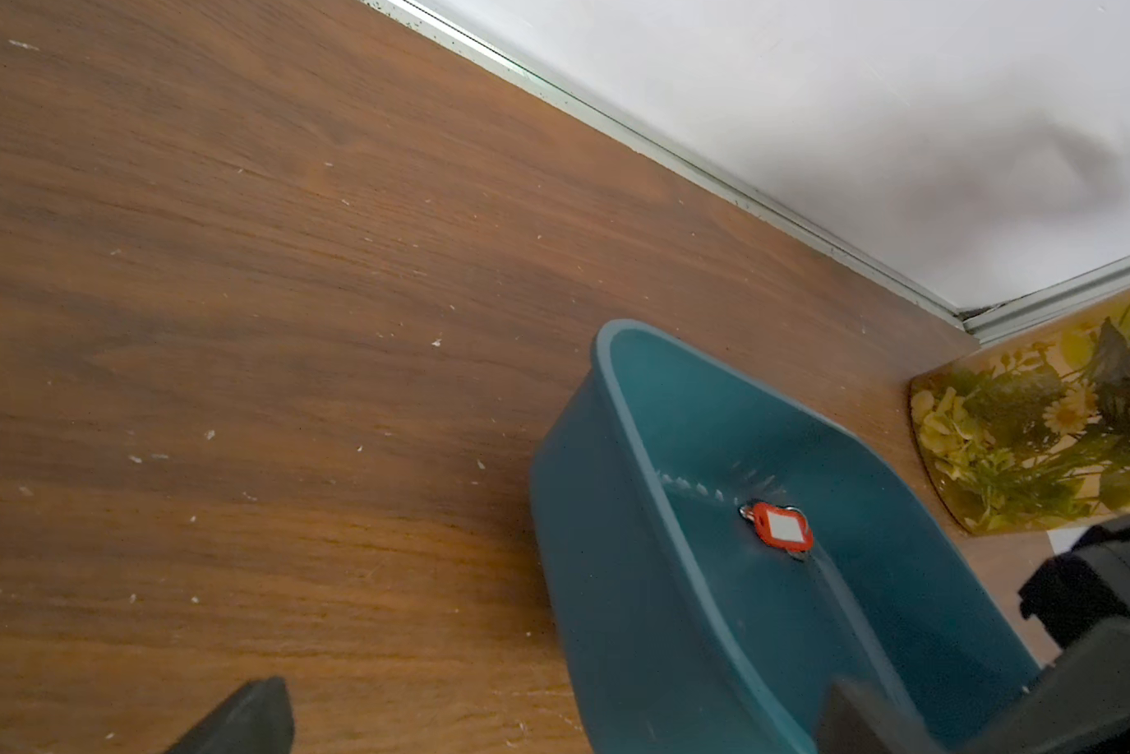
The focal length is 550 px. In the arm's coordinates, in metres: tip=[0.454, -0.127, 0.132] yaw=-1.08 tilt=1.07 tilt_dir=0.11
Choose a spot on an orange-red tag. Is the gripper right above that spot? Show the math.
Orange-red tag: pixel (780, 523)
Where the gripper would land: (343, 689)
Gap right in the picture ≈ 0.235 m
Gap up in the picture ≈ 0.079 m
Picture right, in the arm's axes = (cos(yaw), sin(yaw)) = (cos(-1.08), sin(-1.08)) = (0.471, -0.882)
Picture up, in the arm's axes = (-sin(yaw), cos(yaw)) = (0.882, 0.471)
Move = gap right × picture right + gap up × picture up = 0.235 × (0.471, -0.882) + 0.079 × (0.882, 0.471) = (0.180, -0.170) m
Goal = tip + move = (0.454, -0.127) + (0.180, -0.170) = (0.634, -0.297) m
Length of the move = √(0.180² + (-0.170)²) = 0.248 m
Lined up (within 0.02 m)? 0.248 ≥ 0.02, so no
